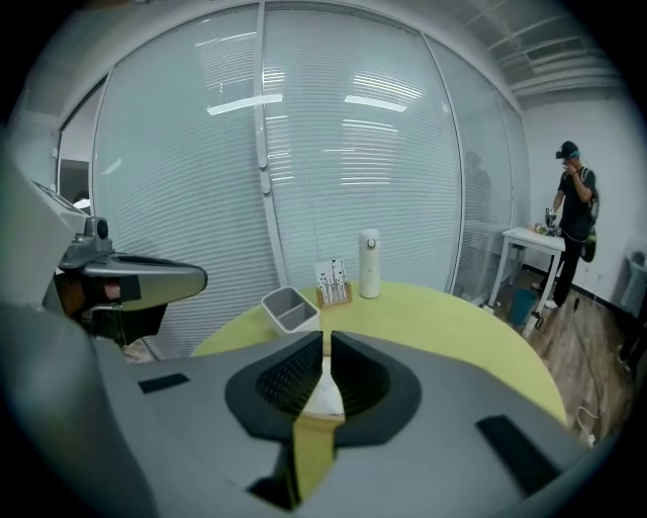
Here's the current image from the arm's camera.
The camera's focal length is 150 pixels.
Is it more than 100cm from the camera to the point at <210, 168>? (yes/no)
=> no
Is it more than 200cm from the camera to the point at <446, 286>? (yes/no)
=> no
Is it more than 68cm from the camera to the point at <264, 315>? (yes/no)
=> no
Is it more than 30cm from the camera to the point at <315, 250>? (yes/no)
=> yes
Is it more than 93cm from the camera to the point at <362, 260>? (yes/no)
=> no
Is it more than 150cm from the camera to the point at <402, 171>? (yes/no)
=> no
